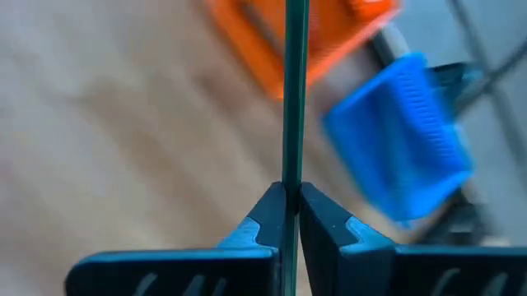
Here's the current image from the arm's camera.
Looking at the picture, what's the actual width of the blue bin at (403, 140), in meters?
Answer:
0.122 m, roughly.
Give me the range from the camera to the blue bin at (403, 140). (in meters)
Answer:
About 0.329 m from the camera.
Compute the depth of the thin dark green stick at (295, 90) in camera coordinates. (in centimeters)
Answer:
I'd say 8.8 cm.
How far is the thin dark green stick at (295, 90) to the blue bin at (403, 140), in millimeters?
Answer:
Best guess: 288 mm.
